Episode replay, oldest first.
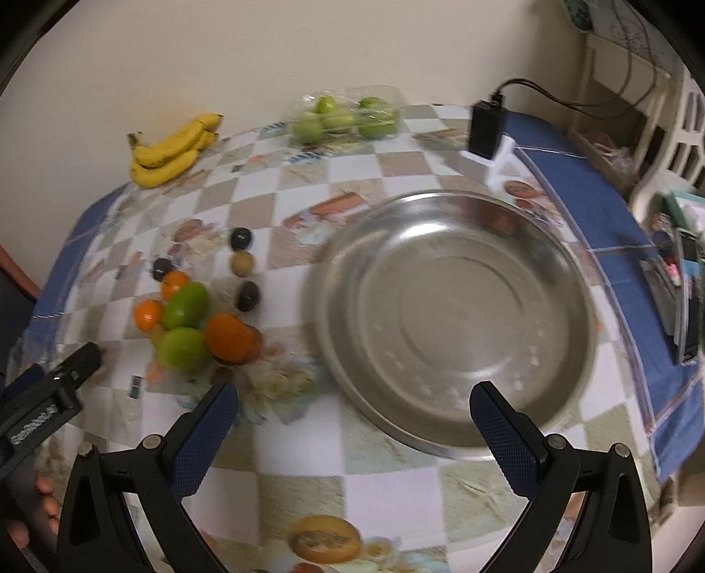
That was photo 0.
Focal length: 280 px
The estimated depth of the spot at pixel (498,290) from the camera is 22.1cm.
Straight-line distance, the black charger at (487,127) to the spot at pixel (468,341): 24.3cm.
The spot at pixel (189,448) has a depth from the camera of 6.2cm.
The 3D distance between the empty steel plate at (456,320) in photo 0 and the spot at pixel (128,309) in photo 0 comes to 37.3cm.
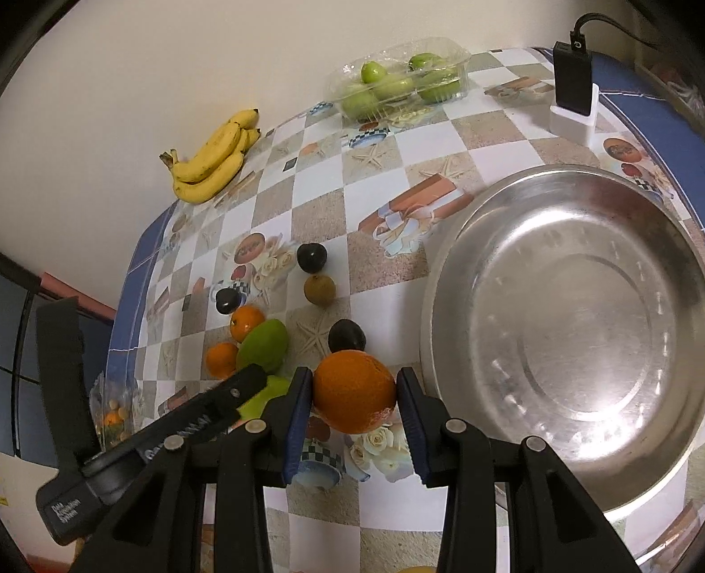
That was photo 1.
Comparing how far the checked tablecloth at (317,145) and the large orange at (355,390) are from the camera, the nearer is the large orange.
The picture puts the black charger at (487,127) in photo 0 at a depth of 25.0cm.
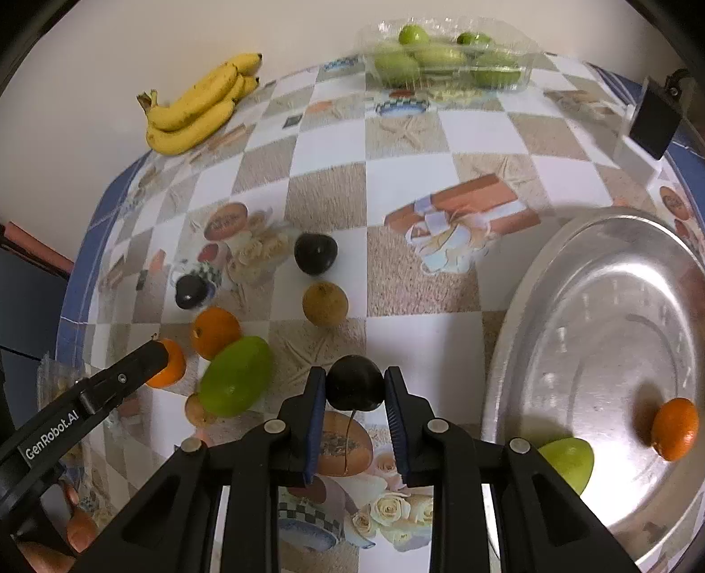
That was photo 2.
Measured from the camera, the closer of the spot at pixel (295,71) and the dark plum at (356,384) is the dark plum at (356,384).
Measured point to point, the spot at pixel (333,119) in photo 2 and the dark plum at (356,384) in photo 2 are 24.2cm apart.
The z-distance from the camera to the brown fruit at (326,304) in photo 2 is 14.6cm.
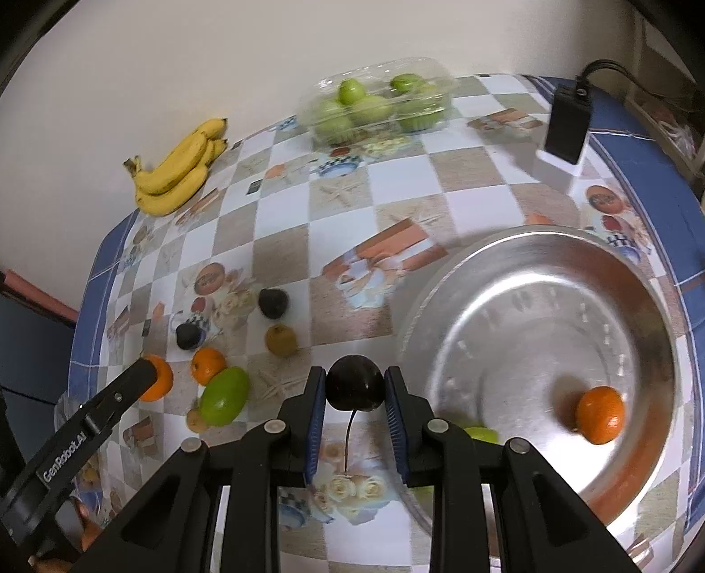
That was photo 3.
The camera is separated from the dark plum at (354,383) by 10.9cm.
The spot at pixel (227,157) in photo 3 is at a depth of 40.1cm.
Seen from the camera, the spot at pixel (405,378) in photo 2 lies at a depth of 14.1cm.
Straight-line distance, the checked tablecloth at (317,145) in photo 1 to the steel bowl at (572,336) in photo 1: 35.9cm.
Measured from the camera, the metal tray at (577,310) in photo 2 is 12.0cm away.
